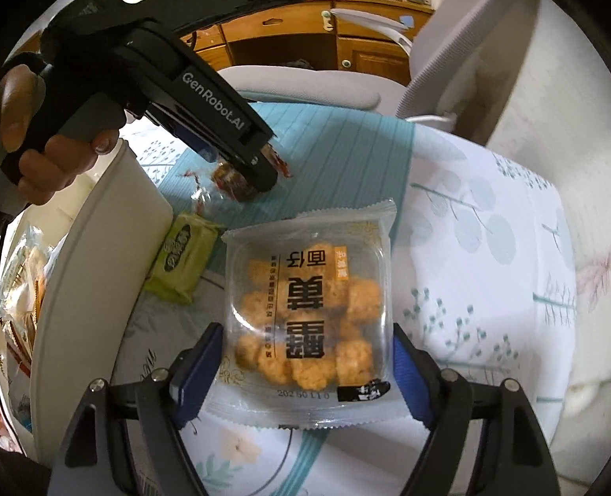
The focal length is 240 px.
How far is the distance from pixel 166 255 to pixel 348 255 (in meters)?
0.131

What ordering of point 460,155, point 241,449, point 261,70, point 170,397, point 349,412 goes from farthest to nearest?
point 261,70, point 460,155, point 241,449, point 349,412, point 170,397

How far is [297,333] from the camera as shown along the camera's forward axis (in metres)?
0.104

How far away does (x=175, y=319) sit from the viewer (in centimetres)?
15.3

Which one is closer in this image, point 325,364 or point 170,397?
point 170,397

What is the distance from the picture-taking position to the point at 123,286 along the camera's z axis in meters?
0.142

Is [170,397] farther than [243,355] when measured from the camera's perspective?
No

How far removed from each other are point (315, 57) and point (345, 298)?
1466mm

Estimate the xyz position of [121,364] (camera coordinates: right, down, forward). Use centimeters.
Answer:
(-15.4, 9.4, 13.9)

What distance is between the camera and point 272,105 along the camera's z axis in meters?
0.240

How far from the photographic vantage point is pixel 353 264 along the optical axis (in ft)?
0.382

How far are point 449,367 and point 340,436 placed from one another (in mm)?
81

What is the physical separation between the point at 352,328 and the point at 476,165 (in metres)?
0.200

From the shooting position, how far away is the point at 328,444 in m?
0.110

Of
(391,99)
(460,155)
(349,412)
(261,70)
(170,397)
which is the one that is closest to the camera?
(170,397)

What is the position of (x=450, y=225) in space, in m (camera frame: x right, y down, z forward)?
(0.109, -0.018, 0.158)

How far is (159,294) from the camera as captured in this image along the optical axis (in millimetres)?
155

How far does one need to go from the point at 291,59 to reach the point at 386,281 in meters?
1.510

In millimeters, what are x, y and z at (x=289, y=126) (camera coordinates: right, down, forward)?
(-16, -122, 220)

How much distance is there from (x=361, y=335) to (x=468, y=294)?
9.5 cm

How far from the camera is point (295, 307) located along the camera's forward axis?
0.110 m

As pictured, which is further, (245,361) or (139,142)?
(139,142)

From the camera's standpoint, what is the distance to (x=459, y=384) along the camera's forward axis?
60 millimetres
